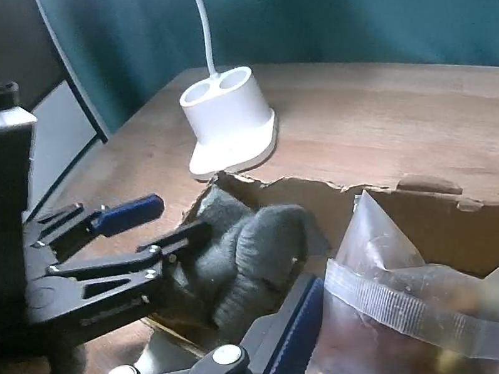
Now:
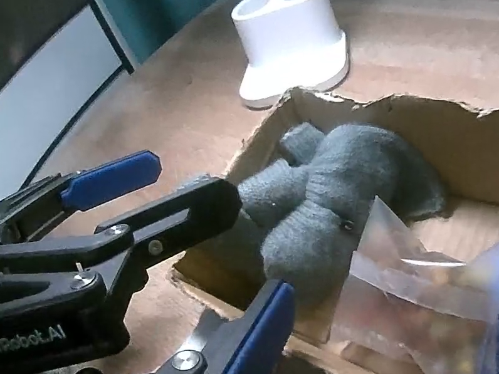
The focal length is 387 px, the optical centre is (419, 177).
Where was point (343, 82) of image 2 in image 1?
[270, 156]
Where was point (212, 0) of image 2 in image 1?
[171, 77]
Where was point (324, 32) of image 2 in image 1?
[255, 113]
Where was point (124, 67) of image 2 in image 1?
[98, 136]
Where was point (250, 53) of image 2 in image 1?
[197, 133]
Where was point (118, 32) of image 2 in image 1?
[92, 105]
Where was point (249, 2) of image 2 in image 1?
[194, 89]
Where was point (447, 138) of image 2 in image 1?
[326, 208]
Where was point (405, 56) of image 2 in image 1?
[322, 130]
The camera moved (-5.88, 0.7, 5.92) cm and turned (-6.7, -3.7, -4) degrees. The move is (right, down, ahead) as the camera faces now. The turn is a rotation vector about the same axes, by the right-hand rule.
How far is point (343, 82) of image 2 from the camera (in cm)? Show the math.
Match in image 1: (270, 156)
Lens distortion: too large to triangulate
Depth by eye ~ 32.4 cm
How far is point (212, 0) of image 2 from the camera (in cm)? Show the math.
Match in image 1: (171, 77)
Lens distortion: too large to triangulate
Depth by eye ~ 54.7 cm
